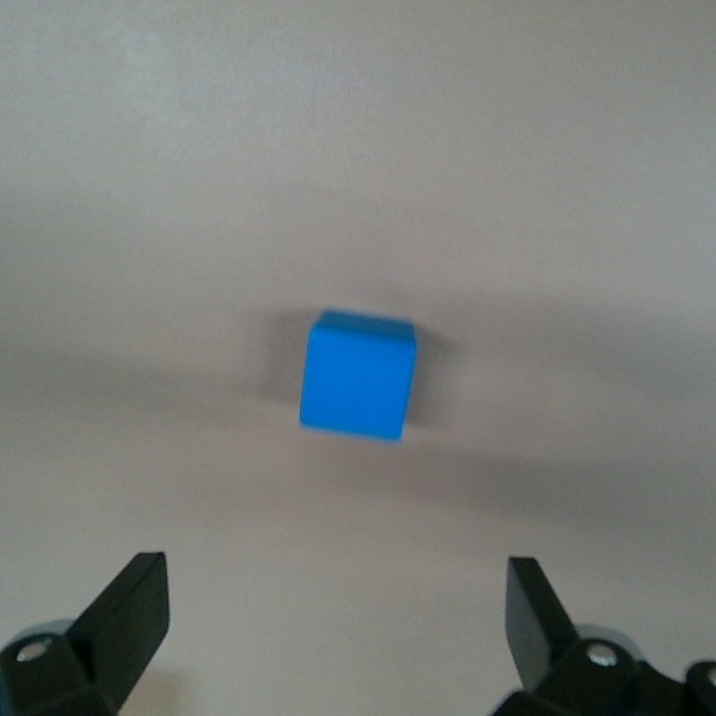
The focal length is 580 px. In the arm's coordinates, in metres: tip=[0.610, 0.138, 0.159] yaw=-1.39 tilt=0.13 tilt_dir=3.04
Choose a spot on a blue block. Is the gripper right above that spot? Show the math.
Blue block: pixel (363, 357)
Where the gripper would land: (364, 426)
Error right in the image ≈ 0.000 m
Error up in the image ≈ 0.035 m
Image right, in the arm's axes = (cos(yaw), sin(yaw)) = (cos(-1.39), sin(-1.39)) = (0.180, -0.984)
Image up, in the arm's axes = (-sin(yaw), cos(yaw)) = (0.984, 0.180)
Move = error right × image right + error up × image up = 0.000 × (0.180, -0.984) + 0.035 × (0.984, 0.180) = (0.034, 0.006) m
Target = tip + move = (0.610, 0.138) + (0.034, 0.006) = (0.644, 0.144) m
Distance to move = √(0.034² + 0.006²) = 0.035 m
Lined up (within 0.02 m)? 0.035 ≥ 0.02, so no
